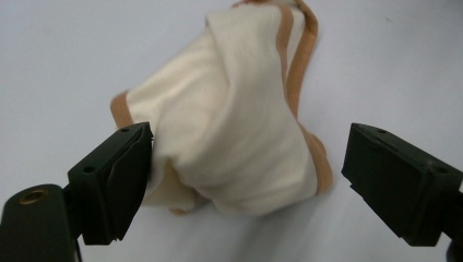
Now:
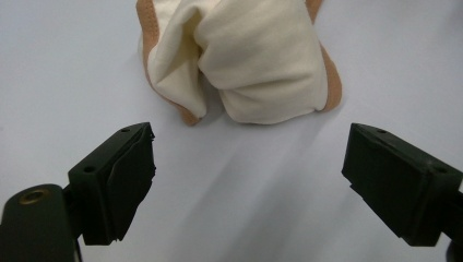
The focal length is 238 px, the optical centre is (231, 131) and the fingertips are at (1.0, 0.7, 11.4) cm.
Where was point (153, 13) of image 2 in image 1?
[128, 116]
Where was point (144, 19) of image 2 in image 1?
[120, 121]
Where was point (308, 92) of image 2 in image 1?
[296, 194]
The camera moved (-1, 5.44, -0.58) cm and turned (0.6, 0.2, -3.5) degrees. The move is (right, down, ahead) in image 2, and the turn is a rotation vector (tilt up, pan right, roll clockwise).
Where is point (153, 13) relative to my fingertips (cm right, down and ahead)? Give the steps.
Same point in image 1: (128, 116)
Lens distortion: small
Corrected for the turn = (128, 116) rotated by (-0.6, -0.2, 3.5) degrees = (128, 112)
Disparity in y = 112 - 13 = 99 px
Pixels from centre = 112 - 131 = -19 px
Depth = (focal length * move down - pixels from centre * move ahead) / disparity = (238 * 5.44 - (-19) * (-0.58)) / 99 = (1294.72 - 11.02) / 99 = 1283.7 / 99 = 13.0 cm
Right of the camera = (x - centre x) * depth / focal length = (153 - 231) * 13.0 / 238 = -4.3 cm
Down from the camera = (y - centre y) * depth / focal length = (13 - 131) * 13.0 / 238 = -6.4 cm
From the fingertips = (right, down, depth) - fingertips = (-4.3, -6.4, 13.0) - (1.0, 0.7, 11.4) = (-5.3, -7.1, 1.6) cm
If I closed now, would that point be between the fingertips? no
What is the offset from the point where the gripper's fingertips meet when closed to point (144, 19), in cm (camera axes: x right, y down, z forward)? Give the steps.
Same point in image 1: (120, 121)
Lens distortion: small
Corrected for the turn = (120, 121) rotated by (-0.6, -0.2, 3.5) degrees = (120, 117)
Disparity in y = 117 - 19 = 98 px
Pixels from centre = 117 - 131 = -14 px
Depth = (focal length * move down - pixels from centre * move ahead) / disparity = (238 * 5.44 - (-14) * (-0.58)) / 98 = (1294.72 - 8.12) / 98 = 1286.6 / 98 = 13.1 cm
Right of the camera = (x - centre x) * depth / focal length = (144 - 231) * 13.1 / 238 = -4.8 cm
Down from the camera = (y - centre y) * depth / focal length = (19 - 131) * 13.1 / 238 = -6.2 cm
From the fingertips = (right, down, depth) - fingertips = (-4.8, -6.2, 13.1) - (1.0, 0.7, 11.4) = (-5.8, -6.9, 1.7) cm
If I closed now, would that point be between the fingertips? no
